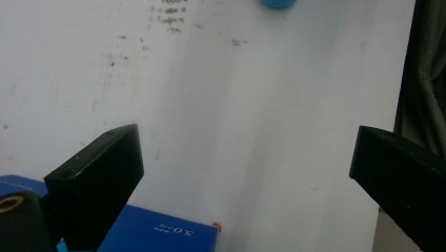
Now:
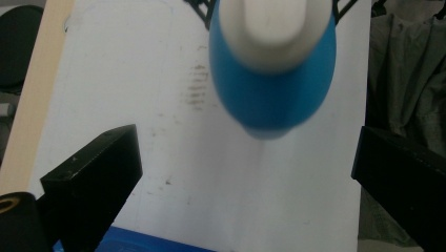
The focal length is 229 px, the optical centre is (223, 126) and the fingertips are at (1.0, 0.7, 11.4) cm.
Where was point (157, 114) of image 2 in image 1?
[117, 36]
